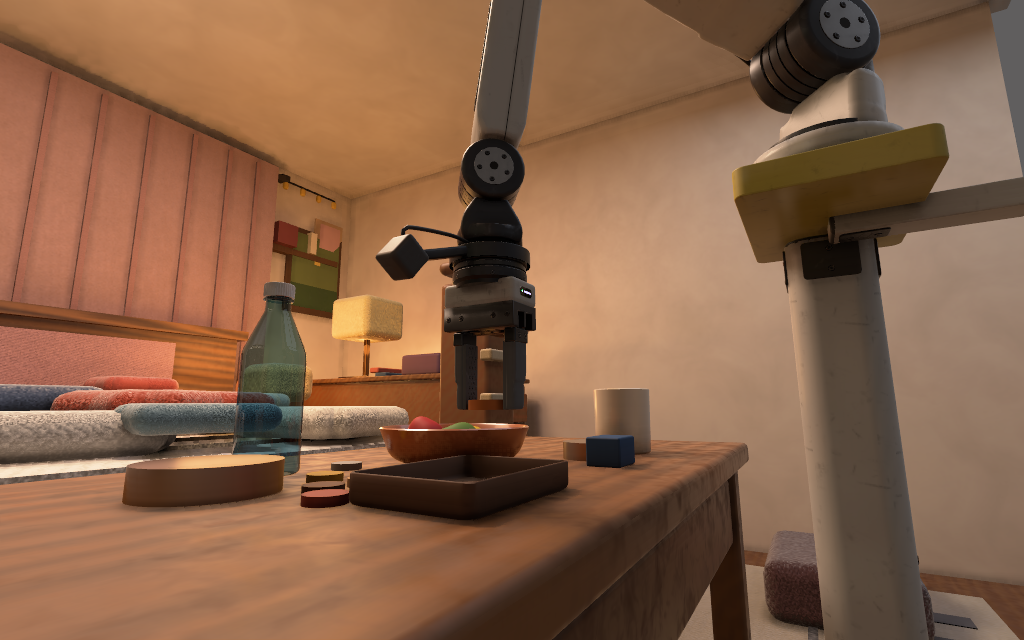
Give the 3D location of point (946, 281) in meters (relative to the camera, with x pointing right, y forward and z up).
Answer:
(2.173, 2.470, 0.193)

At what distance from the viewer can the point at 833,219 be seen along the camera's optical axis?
515mm

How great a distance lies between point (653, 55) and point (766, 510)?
2.686m

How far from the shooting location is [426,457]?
0.525 meters

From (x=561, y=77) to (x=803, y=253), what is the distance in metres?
2.932

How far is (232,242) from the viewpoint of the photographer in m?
3.659

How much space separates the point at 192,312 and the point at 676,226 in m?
3.301

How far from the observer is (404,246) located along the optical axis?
33.8 centimetres

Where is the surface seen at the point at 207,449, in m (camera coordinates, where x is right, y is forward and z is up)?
(-1.012, 1.642, -0.431)

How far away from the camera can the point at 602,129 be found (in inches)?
141.30

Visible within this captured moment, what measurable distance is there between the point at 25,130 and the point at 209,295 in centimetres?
127.9

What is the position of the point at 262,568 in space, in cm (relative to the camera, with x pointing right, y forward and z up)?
(-11.7, 23.2, -11.7)

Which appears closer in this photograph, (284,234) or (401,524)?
(401,524)

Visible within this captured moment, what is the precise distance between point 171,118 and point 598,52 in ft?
9.889

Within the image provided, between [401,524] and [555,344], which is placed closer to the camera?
[401,524]

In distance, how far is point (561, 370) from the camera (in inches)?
136.88

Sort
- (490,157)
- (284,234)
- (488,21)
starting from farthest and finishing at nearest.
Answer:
1. (284,234)
2. (488,21)
3. (490,157)

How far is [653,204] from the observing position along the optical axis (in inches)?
130.27

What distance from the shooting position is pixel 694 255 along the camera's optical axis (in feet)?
10.243

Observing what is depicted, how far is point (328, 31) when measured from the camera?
2726mm

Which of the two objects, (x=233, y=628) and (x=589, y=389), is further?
(x=589, y=389)

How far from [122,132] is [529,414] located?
126.52 inches

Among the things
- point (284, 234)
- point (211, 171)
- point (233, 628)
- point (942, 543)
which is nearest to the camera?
point (233, 628)
